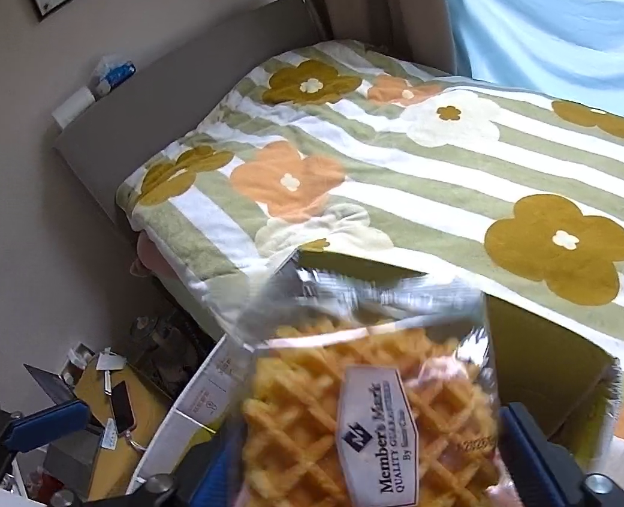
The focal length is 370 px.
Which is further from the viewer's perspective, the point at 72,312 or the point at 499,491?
the point at 72,312

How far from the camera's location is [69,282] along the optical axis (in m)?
1.04

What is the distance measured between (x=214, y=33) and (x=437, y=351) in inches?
53.29

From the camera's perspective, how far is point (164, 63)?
1.03m

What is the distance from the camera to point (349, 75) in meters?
1.16

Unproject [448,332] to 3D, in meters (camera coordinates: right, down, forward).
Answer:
(0.046, 0.027, 0.117)

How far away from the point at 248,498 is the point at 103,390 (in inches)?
42.97

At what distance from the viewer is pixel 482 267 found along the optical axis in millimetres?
582

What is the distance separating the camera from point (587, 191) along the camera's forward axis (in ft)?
2.03

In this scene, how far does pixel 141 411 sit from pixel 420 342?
0.96 metres

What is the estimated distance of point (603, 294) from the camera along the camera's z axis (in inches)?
18.56

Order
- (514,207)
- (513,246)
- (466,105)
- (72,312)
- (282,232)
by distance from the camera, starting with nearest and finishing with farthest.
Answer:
(513,246)
(514,207)
(282,232)
(466,105)
(72,312)

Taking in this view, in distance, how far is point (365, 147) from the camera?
933mm

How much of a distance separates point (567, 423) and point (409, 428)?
0.693 ft

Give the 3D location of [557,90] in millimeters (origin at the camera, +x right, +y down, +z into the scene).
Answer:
(858, -656, 1047)

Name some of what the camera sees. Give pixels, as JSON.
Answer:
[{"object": "clear-wrapped waffle packet", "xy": [368, 461]}]

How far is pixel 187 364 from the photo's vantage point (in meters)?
1.21

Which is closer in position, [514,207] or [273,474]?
[273,474]
